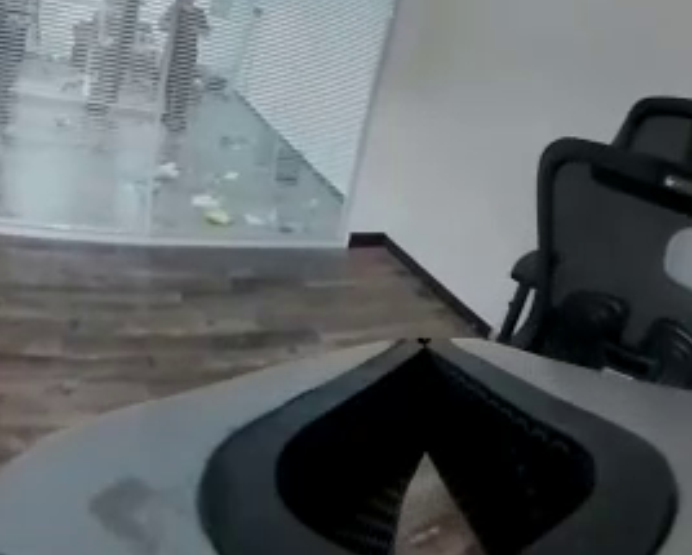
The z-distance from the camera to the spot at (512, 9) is 1.33m.
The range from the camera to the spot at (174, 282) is 1.71m.
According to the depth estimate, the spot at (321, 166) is 2.05m from the camera.
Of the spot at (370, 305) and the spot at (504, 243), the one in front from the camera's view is the spot at (504, 243).
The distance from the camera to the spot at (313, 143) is 1.96m.
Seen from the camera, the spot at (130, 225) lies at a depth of 1.85m.
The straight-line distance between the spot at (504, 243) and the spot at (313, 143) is 1.09m.
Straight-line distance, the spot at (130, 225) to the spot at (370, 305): 1.22m.
